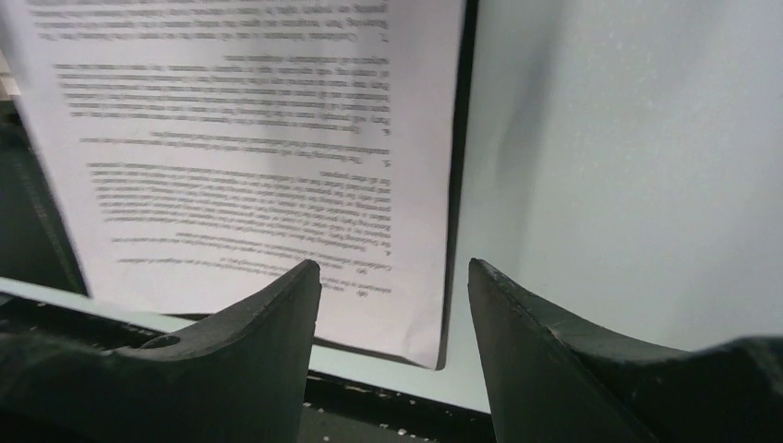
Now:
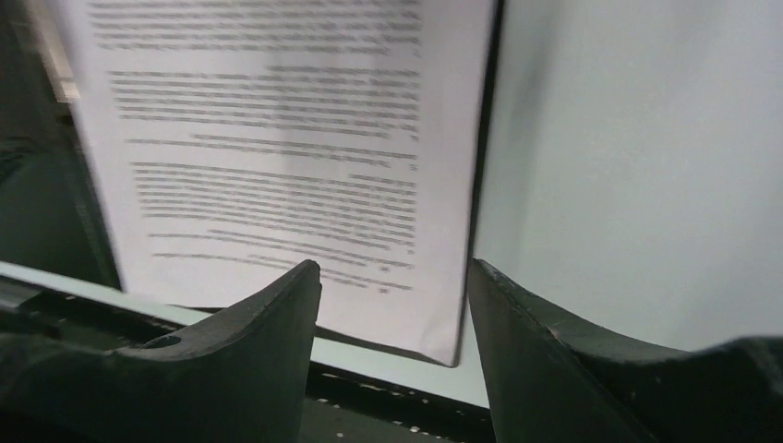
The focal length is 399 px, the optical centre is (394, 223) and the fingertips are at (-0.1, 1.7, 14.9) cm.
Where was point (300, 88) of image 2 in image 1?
[262, 79]
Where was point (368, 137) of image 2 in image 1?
[338, 132]
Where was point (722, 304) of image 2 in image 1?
[718, 301]
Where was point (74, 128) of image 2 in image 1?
[23, 128]
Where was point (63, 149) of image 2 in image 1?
[16, 151]
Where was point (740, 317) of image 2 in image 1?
[739, 317]
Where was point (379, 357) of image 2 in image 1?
[361, 361]
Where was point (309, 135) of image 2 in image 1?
[275, 130]
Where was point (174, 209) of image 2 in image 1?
[137, 212]
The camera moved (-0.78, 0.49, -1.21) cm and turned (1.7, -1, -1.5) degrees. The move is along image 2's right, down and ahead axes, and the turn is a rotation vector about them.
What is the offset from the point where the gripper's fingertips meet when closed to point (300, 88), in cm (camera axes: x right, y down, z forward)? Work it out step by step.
In image 1: (262, 79)
Lens distortion: small
Without the rotation = (262, 79) rotated by (-1.7, 1, 1.5) degrees = (275, 90)
Parallax in x = 275 − 300 = -25 px
Pixels from centre = 275 − 394 = -119 px
Depth = (focal length × move right − pixels from centre × move ahead) / parallax = (399 × (-0.78) − (-119) × (-1.21)) / (-25) = (-311.22 − 143.99) / (-25) = -455.21 / (-25) = 18.2 cm
Right of the camera = (x − centre x) × depth / focal length = (300 − 394) × 18.2 / 399 = -4.3 cm
Down from the camera = (y − centre y) × depth / focal length = (88 − 223) × 18.2 / 399 = -6.2 cm
From the fingertips = (right, down, depth) − fingertips = (-4.3, -6.2, 18.2) − (-0.1, 1.7, 14.9) = (-4.2, -7.9, 3.3) cm
If I closed now, would that point be between the fingertips? no
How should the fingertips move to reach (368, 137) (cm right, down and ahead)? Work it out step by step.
In image 1: (338, 132)
Lens distortion: small
Without the rotation = (338, 132) rotated by (-1.7, 1, 1.5) degrees = (348, 143)
Parallax in x = 348 − 368 = -20 px
Pixels from centre = 348 − 394 = -46 px
Depth = (focal length × move right − pixels from centre × move ahead) / parallax = (399 × (-0.78) − (-46) × (-1.21)) / (-20) = (-311.22 − 55.66) / (-20) = -366.88 / (-20) = 18.3 cm
Right of the camera = (x − centre x) × depth / focal length = (368 − 394) × 18.3 / 399 = -1.2 cm
Down from the camera = (y − centre y) × depth / focal length = (137 − 223) × 18.3 / 399 = -3.9 cm
From the fingertips = (right, down, depth) − fingertips = (-1.2, -3.9, 18.3) − (-0.1, 1.7, 14.9) = (-1.1, -5.6, 3.4) cm
If I closed now, would that point be between the fingertips? no
